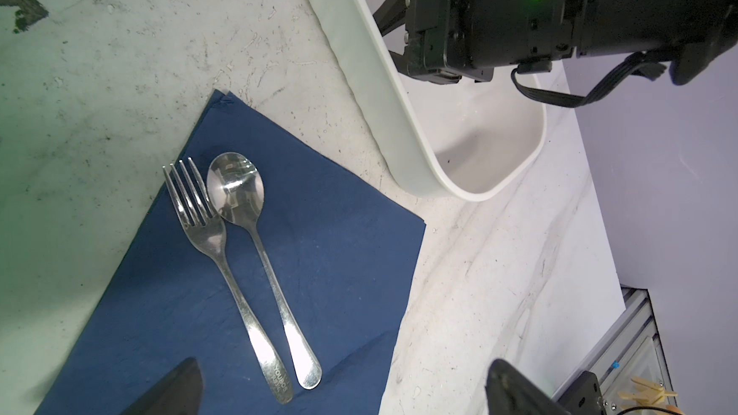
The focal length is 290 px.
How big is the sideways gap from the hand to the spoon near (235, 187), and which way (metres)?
Something like 0.072 m to the left.
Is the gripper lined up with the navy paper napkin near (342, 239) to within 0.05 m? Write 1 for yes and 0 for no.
1
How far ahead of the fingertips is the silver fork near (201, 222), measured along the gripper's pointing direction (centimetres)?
I'd say 10.3 cm.
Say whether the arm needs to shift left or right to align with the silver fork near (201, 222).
I'm going with left.
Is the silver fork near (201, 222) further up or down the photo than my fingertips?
In the photo, the silver fork near (201, 222) appears further up.
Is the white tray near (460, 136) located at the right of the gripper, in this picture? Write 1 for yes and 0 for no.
1
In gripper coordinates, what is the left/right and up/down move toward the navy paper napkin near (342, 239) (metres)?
Move 0.002 m to the left and 0.033 m down.
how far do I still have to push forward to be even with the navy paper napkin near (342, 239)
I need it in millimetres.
136 mm or so.
